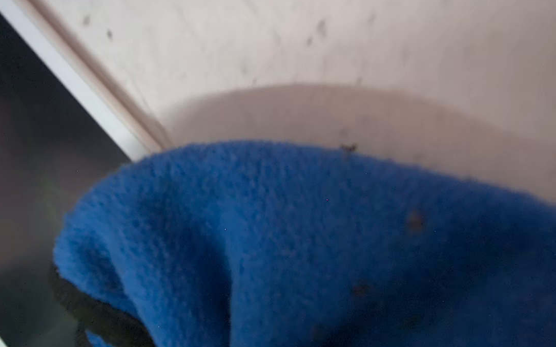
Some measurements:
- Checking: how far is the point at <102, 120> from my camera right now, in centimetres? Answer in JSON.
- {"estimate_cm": 9.9}
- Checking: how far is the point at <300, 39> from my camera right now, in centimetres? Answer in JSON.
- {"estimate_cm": 7.2}
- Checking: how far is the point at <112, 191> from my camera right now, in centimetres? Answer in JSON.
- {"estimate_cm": 7.7}
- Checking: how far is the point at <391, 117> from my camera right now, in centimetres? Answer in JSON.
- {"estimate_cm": 6.9}
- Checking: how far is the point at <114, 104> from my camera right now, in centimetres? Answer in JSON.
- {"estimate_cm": 9.6}
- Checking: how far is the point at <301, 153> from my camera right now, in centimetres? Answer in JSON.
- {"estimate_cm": 7.1}
